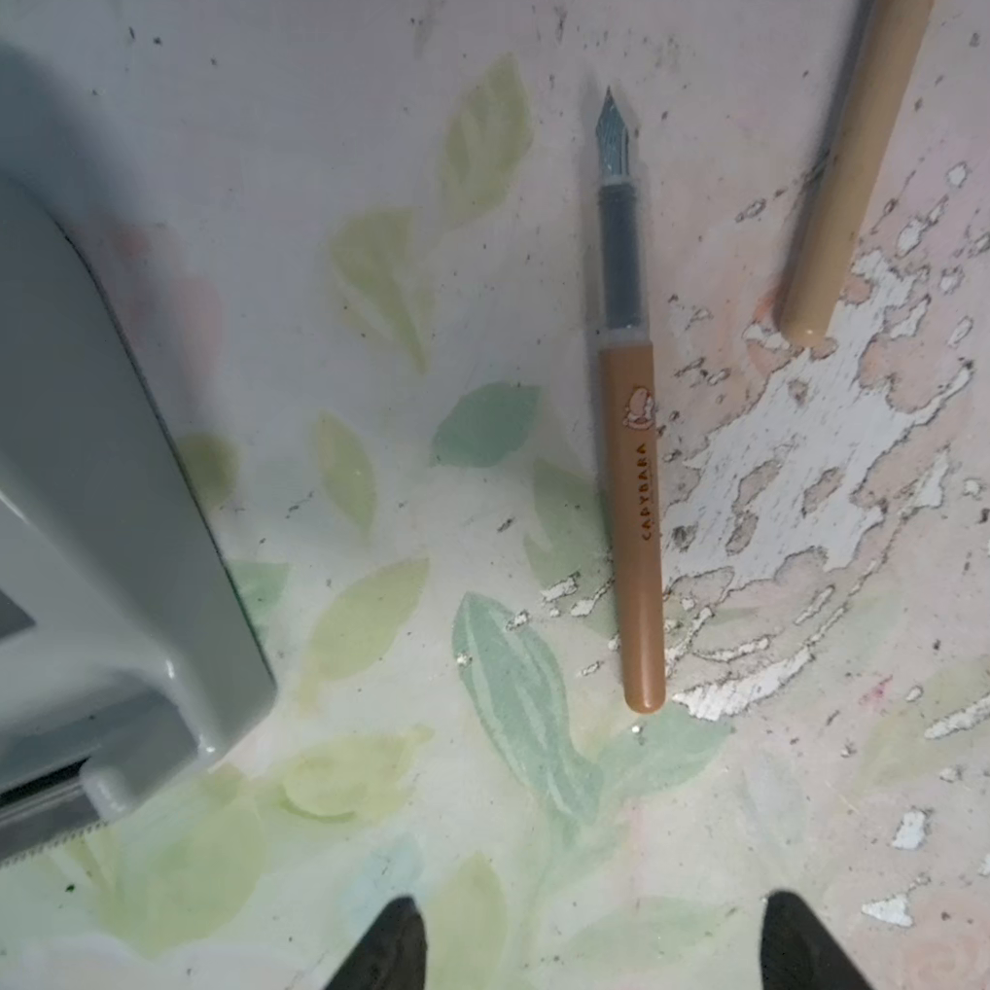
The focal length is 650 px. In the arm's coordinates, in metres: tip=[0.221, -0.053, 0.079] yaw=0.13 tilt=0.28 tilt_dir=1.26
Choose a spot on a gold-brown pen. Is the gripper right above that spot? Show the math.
Gold-brown pen: at (629, 412)
Spot straight below the gripper: (546, 701)
Error right in the picture ~ 0.018 m
Error up in the picture ~ 0.065 m
Picture right, in the arm's axes = (cos(yaw), sin(yaw)) = (cos(0.13), sin(0.13)) = (0.992, 0.130)
Picture up, in the arm's axes = (-sin(yaw), cos(yaw)) = (-0.130, 0.992)
Move = error right * picture right + error up * picture up = 0.018 * (0.992, 0.130) + 0.065 * (-0.130, 0.992) = (0.009, 0.067) m
Target = tip + move = (0.221, -0.053) + (0.009, 0.067) = (0.230, 0.014) m
Length of the move = sqrt(0.009**2 + 0.067**2) = 0.068 m
Lined up (within 0.02 m)? 0.068 >= 0.02, so no
